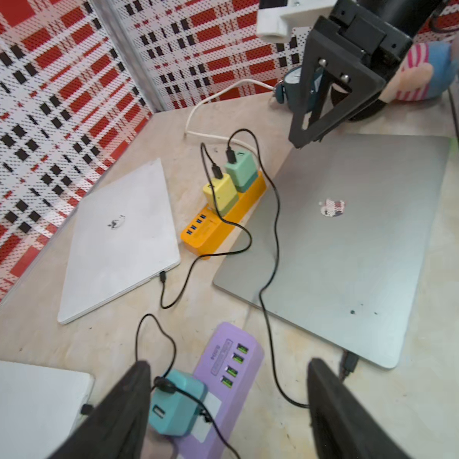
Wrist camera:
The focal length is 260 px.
**How far sideways must you move the gripper to be aligned with the grey laptop seen at <358, 185>, in centimetres? Use a full sentence.**
Seen from the wrist camera, the grey laptop seen at <358, 185> is offset from the fingertips by 17.9 centimetres to the right.

**The purple power strip: nearer than 30 centimetres to the end effector's fingertips?**
yes

**gap between jaw tips and the green charger seen at <241, 168>, in centimetres? Use a full sentence.**
Measured from the fingertips, the green charger seen at <241, 168> is 30.3 centimetres away.

